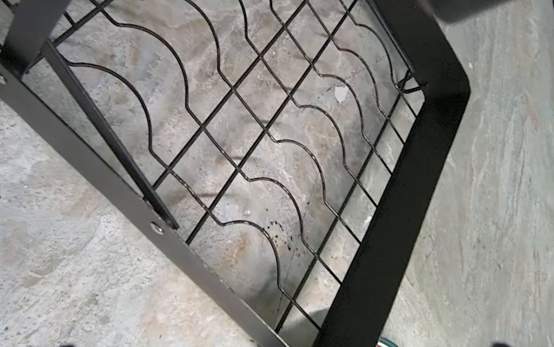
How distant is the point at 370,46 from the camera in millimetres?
382

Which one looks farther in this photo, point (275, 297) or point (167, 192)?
point (275, 297)

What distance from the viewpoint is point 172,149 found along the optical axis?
27.0 cm

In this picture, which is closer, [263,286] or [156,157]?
[156,157]

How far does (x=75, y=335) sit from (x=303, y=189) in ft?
0.567

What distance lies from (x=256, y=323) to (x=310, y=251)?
103 mm

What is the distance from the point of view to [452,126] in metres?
0.362

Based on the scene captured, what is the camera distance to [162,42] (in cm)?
26.0

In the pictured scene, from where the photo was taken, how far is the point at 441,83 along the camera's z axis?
395 millimetres

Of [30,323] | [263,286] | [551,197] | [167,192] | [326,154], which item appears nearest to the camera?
[30,323]

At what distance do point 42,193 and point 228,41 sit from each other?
0.476 feet

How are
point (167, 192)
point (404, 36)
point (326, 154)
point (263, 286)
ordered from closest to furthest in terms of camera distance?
point (167, 192), point (263, 286), point (326, 154), point (404, 36)

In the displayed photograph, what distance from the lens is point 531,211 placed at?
0.583 meters

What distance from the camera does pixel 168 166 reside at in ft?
0.818

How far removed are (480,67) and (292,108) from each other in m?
0.347

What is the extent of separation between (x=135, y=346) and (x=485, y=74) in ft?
1.658

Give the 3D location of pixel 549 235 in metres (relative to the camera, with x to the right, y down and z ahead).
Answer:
(0.394, 0.080, 0.608)

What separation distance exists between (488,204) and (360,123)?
9.82 inches

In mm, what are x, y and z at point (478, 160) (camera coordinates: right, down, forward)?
(250, -18, 513)

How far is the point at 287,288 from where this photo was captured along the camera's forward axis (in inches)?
12.72

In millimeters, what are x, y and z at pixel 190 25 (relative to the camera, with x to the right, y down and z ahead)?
(-58, -93, 270)

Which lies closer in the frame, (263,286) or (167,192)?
(167,192)

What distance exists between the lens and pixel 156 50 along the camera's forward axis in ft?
0.852
